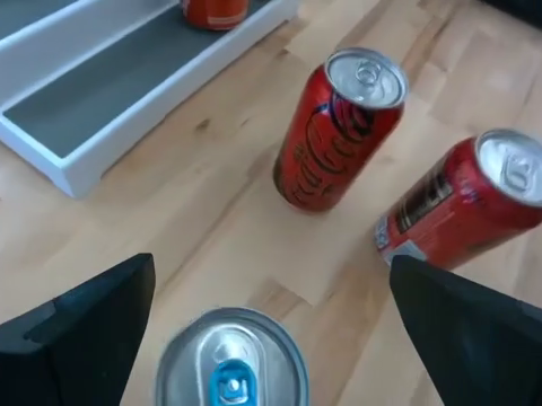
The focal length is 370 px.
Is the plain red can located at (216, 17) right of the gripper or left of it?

Left!

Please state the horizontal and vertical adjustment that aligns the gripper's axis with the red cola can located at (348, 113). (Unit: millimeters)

Move 53 millimeters right and 34 millimeters up.

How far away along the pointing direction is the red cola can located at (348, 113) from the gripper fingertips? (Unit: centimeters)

12.5 centimeters forward.

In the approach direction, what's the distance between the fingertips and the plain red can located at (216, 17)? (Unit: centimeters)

About 27.5 centimeters, forward only.

